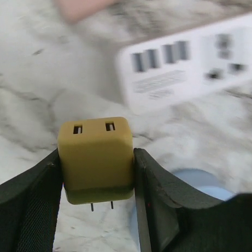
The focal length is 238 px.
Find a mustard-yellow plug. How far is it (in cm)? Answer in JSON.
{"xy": [95, 145], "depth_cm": 12.2}
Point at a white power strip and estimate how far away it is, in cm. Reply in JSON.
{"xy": [227, 49], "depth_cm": 16.6}
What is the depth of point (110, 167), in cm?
12.7
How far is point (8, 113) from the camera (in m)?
0.178
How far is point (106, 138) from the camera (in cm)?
12.2
